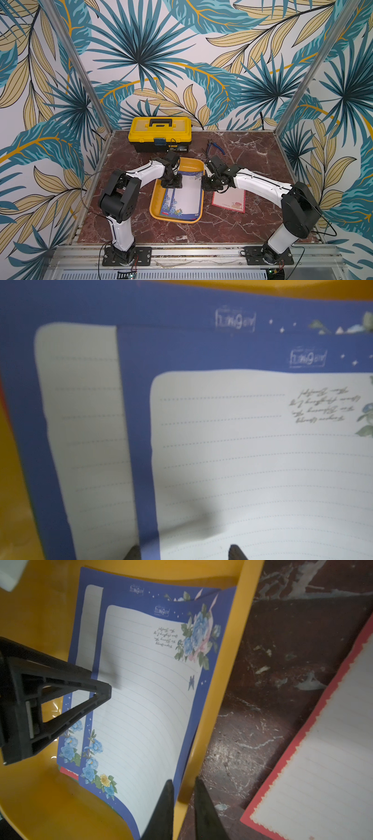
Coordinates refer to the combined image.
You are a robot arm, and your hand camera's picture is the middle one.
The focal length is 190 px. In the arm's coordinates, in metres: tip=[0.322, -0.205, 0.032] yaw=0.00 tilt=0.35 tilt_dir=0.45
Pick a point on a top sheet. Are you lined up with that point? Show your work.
Top sheet: at (295, 483)
Spot straight below the gripper: (183, 547)
Offset right in the image ~ 0.062 m
Offset up in the image ~ 0.028 m
Image right, in the arm's axes = (cos(yaw), sin(yaw)) = (cos(0.00), sin(0.00)) = (1.000, 0.000)
Image up, in the arm's axes = (-sin(yaw), cos(yaw)) = (0.000, 1.000)
Move = offset right * image right + offset up * image up = 0.062 * (1.000, 0.000) + 0.028 * (0.000, 1.000) = (0.062, 0.028) m
New position = tip + move = (0.322, -0.205) + (0.062, 0.028) = (0.384, -0.177) m
Length of the move = sqrt(0.062**2 + 0.028**2) = 0.068 m
Lined up (within 0.02 m)? 0.068 >= 0.02, so no
